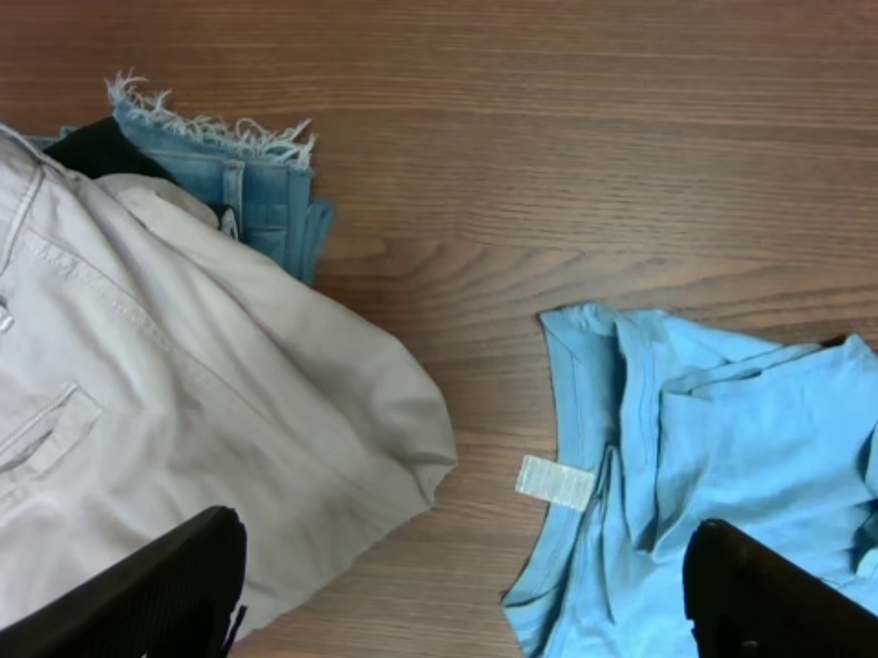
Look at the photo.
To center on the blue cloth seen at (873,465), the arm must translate right.
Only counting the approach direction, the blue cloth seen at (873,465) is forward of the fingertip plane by 23.6 cm.
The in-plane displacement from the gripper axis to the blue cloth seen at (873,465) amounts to 26.3 cm to the right and 17.6 cm down.
